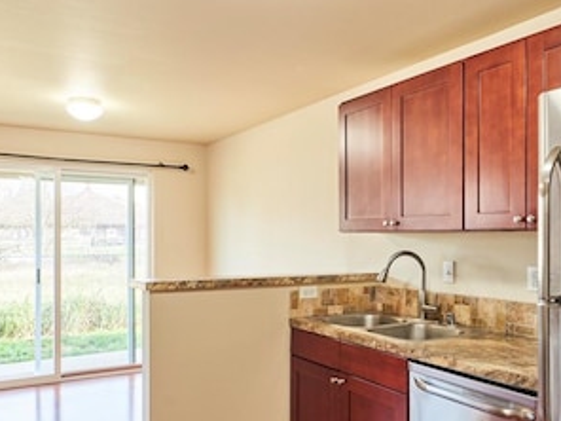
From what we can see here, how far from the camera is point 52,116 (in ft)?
14.9

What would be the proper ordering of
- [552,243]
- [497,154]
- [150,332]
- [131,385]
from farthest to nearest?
1. [131,385]
2. [150,332]
3. [497,154]
4. [552,243]

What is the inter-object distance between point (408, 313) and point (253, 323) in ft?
3.00

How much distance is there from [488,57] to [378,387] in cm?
149

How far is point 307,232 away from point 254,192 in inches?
36.8

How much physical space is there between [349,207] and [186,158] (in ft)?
10.0

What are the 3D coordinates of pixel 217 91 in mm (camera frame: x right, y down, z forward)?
(-443, -827, 3815)

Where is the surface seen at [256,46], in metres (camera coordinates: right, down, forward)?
(-0.12, -0.88, 2.91)

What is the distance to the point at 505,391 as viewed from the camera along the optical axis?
1.73 metres

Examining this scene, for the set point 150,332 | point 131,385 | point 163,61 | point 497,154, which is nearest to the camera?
point 497,154

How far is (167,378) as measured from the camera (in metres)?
2.60

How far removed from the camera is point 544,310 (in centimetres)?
142

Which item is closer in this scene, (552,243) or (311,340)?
(552,243)

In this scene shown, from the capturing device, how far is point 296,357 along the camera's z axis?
2884 millimetres

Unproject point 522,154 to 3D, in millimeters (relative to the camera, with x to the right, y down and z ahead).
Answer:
(945, -213, 2062)

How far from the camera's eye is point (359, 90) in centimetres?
369

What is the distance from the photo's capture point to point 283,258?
14.7ft

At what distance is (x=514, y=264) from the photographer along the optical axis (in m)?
2.49

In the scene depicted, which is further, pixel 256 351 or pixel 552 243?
pixel 256 351

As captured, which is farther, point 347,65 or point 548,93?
point 347,65

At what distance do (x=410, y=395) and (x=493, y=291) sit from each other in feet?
2.56

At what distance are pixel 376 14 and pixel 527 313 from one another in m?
1.55

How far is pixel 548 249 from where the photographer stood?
4.68 feet
